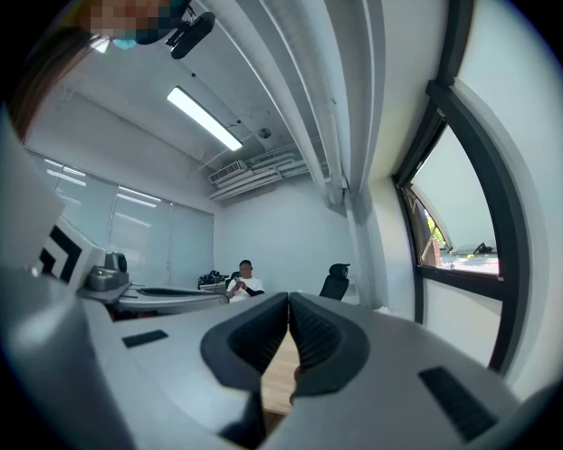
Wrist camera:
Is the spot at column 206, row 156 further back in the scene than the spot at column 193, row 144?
yes
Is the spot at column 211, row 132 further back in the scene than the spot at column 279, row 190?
no
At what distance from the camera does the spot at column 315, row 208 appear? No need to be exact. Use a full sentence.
In camera coordinates, the spot at column 315, row 208 has a depth of 2.5 metres.
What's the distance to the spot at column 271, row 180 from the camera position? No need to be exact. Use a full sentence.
The spot at column 271, row 180 is at a depth of 2.7 metres.
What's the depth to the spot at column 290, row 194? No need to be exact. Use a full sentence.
The distance from the camera to the spot at column 290, row 194 comes out to 2.8 metres.
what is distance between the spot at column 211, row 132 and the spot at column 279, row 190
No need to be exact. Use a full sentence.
Taking depth into account, the spot at column 211, row 132 and the spot at column 279, row 190 are 1.7 metres apart.
